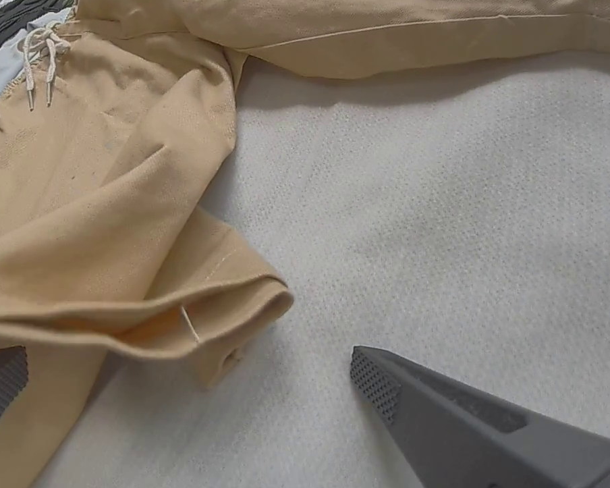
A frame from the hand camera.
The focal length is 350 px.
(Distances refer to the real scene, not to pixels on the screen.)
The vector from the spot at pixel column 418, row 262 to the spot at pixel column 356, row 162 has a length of 4.5 cm.
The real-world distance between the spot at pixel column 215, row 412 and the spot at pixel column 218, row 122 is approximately 11.5 cm.
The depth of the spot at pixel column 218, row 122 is 14.5 cm.
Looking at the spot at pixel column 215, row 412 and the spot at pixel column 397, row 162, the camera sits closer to the spot at pixel column 215, row 412.
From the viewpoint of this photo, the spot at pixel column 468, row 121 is 12.5 cm away.
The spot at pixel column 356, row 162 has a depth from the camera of 13.6 cm.
